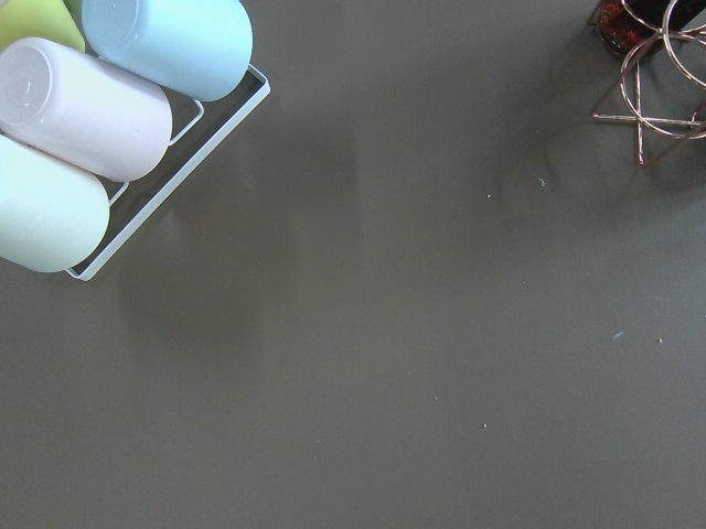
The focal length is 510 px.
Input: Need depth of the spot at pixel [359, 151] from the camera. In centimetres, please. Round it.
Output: approx. 44 centimetres
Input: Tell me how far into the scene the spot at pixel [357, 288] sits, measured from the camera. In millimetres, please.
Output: approx. 416 millimetres
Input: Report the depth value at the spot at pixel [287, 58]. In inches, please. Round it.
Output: approx. 18 inches
